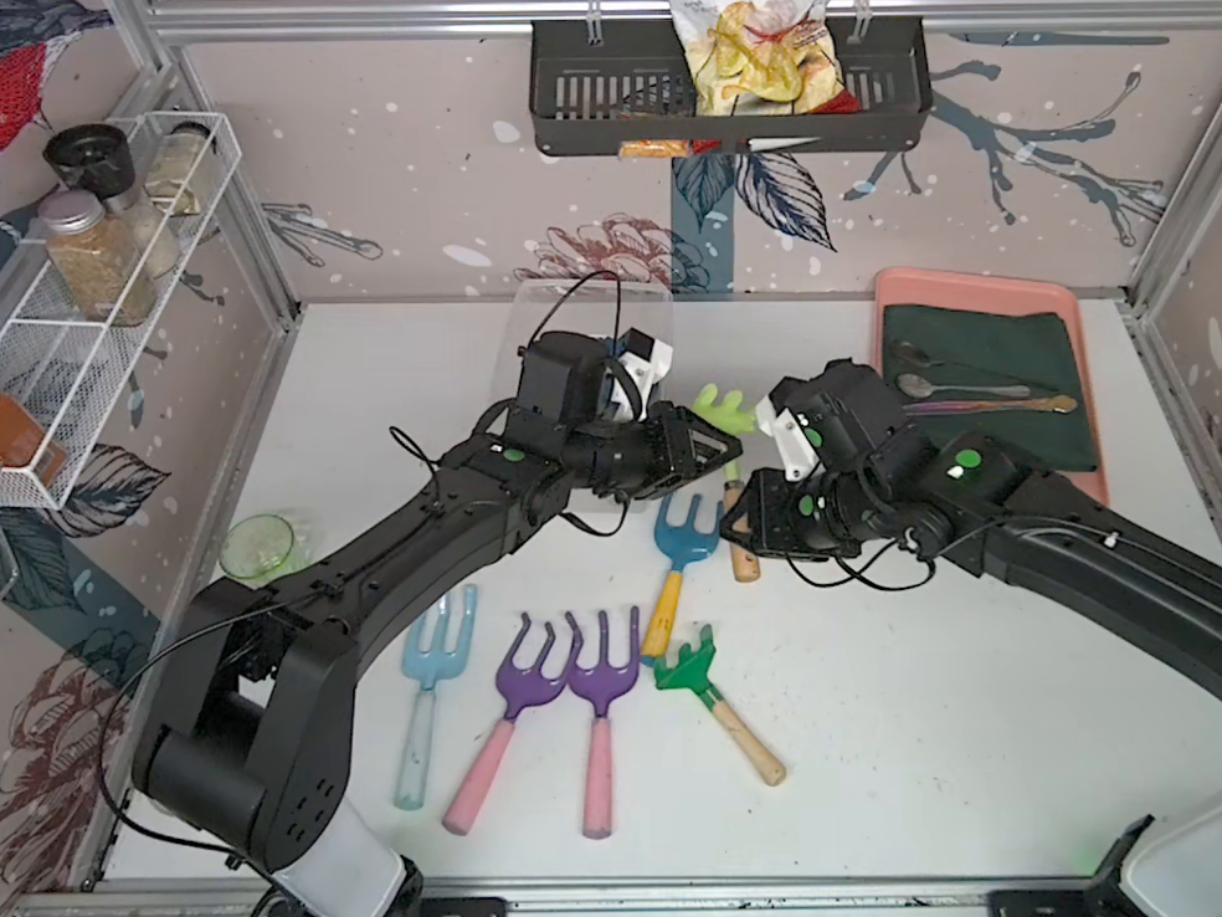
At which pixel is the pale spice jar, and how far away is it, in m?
(175, 177), 0.852 m
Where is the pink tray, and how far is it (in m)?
(1016, 296), 1.213 m
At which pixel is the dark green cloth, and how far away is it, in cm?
(1006, 384), 113.2 cm
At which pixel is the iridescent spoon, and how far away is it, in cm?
(1064, 401), 110.5 cm
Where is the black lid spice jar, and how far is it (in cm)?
(99, 162), 73.6 cm
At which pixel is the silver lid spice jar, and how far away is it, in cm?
(101, 255), 72.8 cm
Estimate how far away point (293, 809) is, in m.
0.454
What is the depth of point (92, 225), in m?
0.722
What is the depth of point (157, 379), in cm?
99.8
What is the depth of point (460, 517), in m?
0.585
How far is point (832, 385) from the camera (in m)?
0.606
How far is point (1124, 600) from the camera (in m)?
0.493
